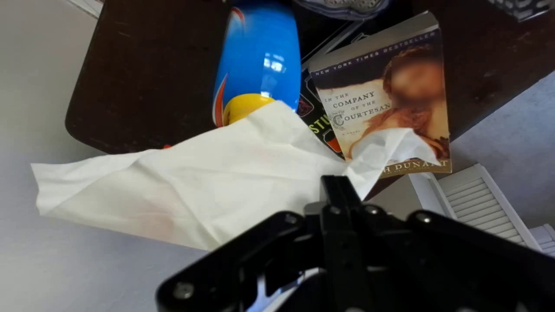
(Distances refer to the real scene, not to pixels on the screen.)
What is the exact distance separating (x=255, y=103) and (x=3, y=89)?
75.5 centimetres

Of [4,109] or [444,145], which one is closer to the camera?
[444,145]

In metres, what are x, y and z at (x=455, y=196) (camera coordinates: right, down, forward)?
(0.885, 0.196, 1.606)

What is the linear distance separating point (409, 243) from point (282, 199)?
0.303 feet

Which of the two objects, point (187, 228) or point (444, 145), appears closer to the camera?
point (187, 228)

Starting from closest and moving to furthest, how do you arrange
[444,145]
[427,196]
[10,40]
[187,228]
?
1. [187,228]
2. [444,145]
3. [10,40]
4. [427,196]

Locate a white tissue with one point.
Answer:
(242, 169)

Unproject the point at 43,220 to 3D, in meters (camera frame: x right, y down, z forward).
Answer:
(-0.443, 0.117, 0.597)

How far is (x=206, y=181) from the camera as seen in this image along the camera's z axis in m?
0.18

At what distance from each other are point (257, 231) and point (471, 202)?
5.707 ft

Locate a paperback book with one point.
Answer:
(351, 103)

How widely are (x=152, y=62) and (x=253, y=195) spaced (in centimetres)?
28.1

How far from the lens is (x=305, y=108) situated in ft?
1.31

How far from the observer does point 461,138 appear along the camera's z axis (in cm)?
154.1

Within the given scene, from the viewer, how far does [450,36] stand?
375mm

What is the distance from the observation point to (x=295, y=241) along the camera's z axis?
4.60 inches

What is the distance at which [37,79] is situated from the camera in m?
0.77

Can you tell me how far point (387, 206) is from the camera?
1.46 meters

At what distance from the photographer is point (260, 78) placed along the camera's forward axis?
0.25m
